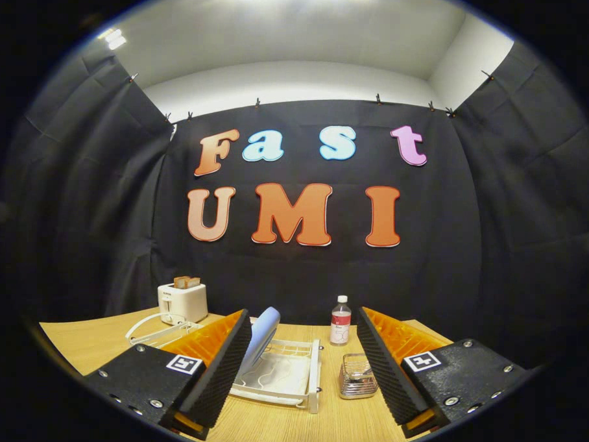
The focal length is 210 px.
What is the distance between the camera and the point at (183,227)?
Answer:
98.2 cm
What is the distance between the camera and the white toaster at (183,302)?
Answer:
56.7 cm
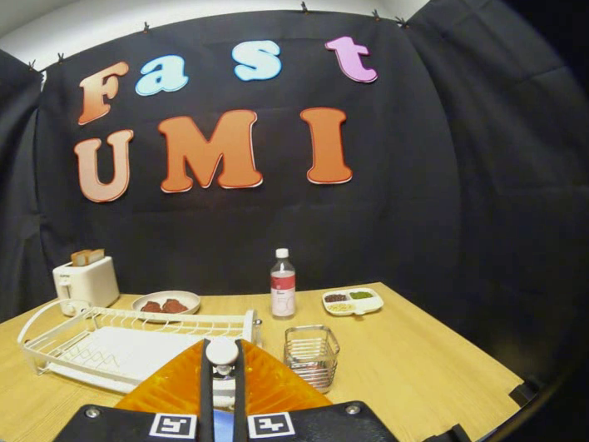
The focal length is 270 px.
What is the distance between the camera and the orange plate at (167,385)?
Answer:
7.9 cm
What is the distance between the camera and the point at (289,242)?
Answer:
87.8 cm
